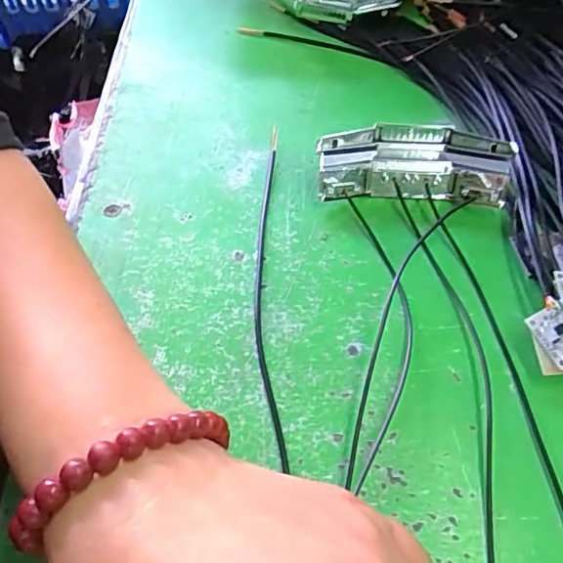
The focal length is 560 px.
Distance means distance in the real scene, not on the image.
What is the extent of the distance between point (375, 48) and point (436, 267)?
192 millimetres

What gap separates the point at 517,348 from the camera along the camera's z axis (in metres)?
0.25

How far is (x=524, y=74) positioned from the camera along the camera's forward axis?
358 mm

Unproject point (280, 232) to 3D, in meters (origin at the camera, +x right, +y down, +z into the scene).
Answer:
(-0.001, -0.026, 0.293)

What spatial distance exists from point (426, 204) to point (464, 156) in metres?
0.03

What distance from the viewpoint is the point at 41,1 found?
0.87 metres

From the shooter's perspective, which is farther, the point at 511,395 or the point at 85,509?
the point at 511,395

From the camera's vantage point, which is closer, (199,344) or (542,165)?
(199,344)

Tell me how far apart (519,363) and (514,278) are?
46mm

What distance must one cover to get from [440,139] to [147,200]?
0.16 metres

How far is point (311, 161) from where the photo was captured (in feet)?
1.06

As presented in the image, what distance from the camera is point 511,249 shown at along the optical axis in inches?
11.01

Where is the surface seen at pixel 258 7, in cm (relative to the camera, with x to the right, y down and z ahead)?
(-1.8, -21.0, 42.8)

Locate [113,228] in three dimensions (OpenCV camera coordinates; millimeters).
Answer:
(-90, -29, 299)

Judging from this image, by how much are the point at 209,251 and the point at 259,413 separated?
0.09 m

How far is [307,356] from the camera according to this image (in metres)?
0.25

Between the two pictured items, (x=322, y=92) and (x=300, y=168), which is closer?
(x=300, y=168)

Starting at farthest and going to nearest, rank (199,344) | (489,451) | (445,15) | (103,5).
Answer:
1. (103,5)
2. (445,15)
3. (199,344)
4. (489,451)

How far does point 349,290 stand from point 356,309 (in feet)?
0.04

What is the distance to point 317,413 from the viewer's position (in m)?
0.23

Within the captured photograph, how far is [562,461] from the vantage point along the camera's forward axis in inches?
8.55

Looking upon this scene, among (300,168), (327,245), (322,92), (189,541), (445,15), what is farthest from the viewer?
(445,15)

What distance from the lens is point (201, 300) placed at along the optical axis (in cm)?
26.8
